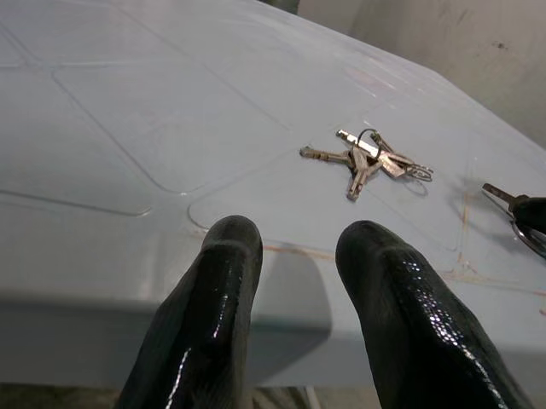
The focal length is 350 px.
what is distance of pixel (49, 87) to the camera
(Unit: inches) 6.9 in
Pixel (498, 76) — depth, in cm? 87.1 cm
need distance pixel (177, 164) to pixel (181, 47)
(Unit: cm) 19.1 cm
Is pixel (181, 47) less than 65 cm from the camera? yes
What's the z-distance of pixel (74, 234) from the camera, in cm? 11.1 cm
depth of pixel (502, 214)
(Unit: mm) 276 mm
